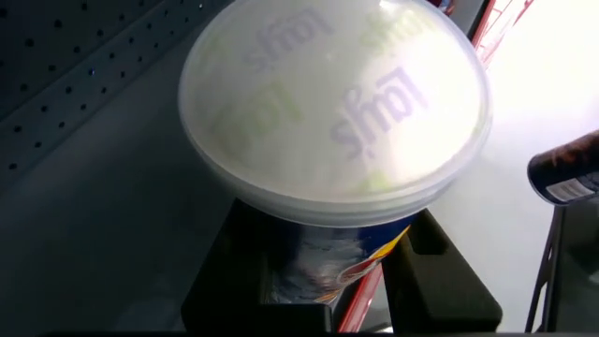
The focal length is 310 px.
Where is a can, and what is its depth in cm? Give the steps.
Position in the image: (564, 168)
Edges: (560, 146), (582, 200)
Size in the image = √((582 - 560)² + (200 - 146)²) = 58 px
Physical size ≈ 6.1 cm
Distance from the camera = focal length · physical size / size in the image = 310 · 6.1 / 58 = 32.6 cm
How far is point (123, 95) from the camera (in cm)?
31.1
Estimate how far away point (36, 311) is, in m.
0.222
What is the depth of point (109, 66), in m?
0.297
